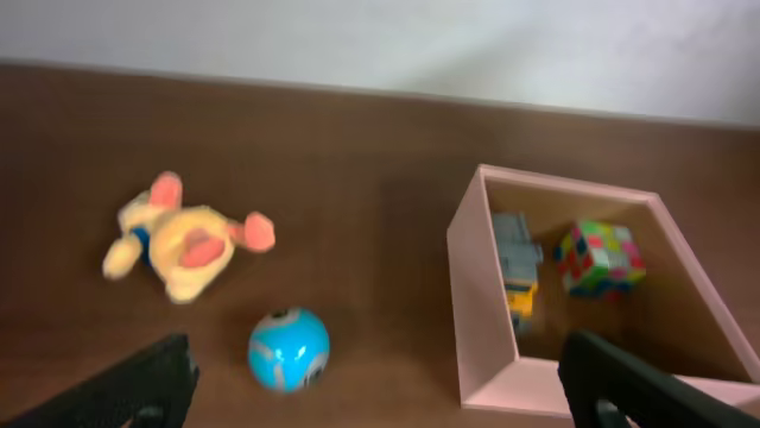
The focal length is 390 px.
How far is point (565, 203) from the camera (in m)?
0.39
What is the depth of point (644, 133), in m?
0.67
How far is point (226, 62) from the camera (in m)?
0.54
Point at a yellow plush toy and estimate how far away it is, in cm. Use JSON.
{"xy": [183, 238], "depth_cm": 29.4}
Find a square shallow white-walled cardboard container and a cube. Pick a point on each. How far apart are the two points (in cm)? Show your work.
Square shallow white-walled cardboard container: pixel (671, 325), depth: about 34.0 cm
Cube: pixel (597, 257), depth: about 36.8 cm
Gap in the image plane: about 7.7 cm
Depth gap = 36.8 - 34.0 = 2.8 cm
Total distance = sqrt(gap in the image plane^2 + depth gap^2) = sqrt(7.7^2 + 2.8^2) = 8.2 cm
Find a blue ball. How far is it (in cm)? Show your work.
Location: (289, 344)
Opposite edges: (289, 309), (289, 391)
Size in pixels = 391 - 309 = 82 px
Physical size: about 5.5 cm
Depth = focal length * physical size / size in pixels = 390 * 5.5 / 82 = 26.2 cm
